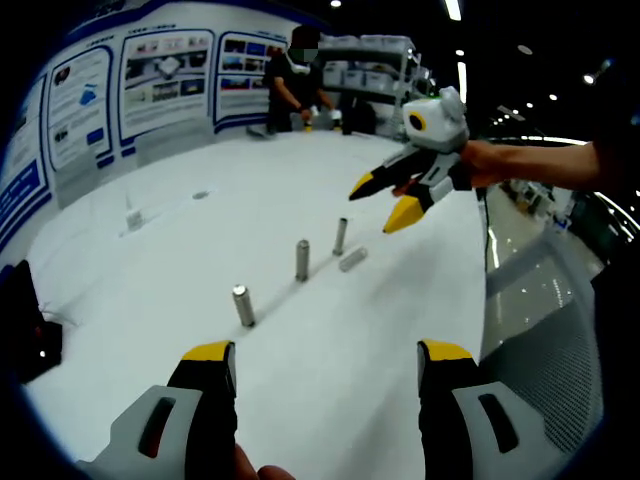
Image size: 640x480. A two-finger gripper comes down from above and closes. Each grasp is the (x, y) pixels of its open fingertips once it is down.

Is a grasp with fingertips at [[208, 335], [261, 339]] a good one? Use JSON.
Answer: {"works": false, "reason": "misses"}

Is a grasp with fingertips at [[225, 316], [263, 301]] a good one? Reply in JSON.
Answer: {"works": true}

